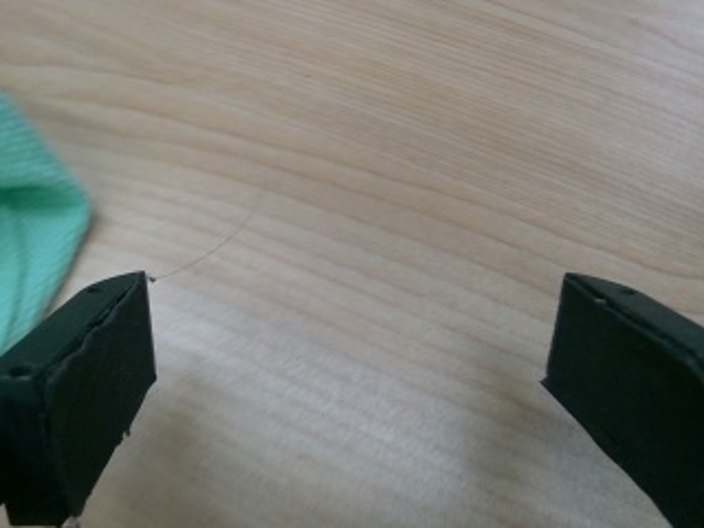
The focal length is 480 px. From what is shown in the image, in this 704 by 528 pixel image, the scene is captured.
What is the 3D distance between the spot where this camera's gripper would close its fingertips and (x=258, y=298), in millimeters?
23

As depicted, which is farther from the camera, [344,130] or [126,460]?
[344,130]

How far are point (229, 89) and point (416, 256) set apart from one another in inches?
3.17

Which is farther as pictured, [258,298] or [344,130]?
[344,130]

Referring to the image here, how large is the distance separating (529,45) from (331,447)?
145mm

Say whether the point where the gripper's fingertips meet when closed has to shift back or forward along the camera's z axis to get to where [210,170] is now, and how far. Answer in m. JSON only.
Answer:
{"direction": "forward", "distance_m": 0.022}

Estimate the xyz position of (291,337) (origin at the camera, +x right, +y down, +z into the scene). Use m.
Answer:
(-0.015, 0.018, 0.114)

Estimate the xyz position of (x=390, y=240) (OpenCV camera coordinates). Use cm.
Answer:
(1.0, -0.6, 12.8)

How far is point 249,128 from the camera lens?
0.466 ft

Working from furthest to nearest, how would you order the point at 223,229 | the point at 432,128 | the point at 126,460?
the point at 432,128
the point at 223,229
the point at 126,460

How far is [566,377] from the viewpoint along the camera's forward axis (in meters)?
0.089

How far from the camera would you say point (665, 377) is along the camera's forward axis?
68mm

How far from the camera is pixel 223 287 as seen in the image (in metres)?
0.118

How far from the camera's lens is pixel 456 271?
126 millimetres

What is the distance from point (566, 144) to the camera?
14.8cm

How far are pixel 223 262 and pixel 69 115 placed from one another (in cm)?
7.3

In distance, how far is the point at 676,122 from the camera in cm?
15.5

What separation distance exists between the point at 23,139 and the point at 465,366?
11.7 cm

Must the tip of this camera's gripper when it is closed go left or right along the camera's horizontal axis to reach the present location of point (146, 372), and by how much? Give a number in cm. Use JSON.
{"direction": "left", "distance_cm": 3.8}

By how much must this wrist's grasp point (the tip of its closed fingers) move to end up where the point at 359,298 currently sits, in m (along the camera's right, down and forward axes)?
(0.003, 0.002, 0.007)

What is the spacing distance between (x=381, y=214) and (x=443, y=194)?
0.74 inches

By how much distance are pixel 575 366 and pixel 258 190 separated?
0.289 ft

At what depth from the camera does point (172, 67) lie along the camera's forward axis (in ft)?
0.498

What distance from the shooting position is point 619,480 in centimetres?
10.6

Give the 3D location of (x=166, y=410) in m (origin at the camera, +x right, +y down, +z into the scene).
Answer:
(-0.042, 0.033, 0.104)

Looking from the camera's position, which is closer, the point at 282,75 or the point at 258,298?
the point at 258,298

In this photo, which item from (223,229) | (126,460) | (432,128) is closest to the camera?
(126,460)
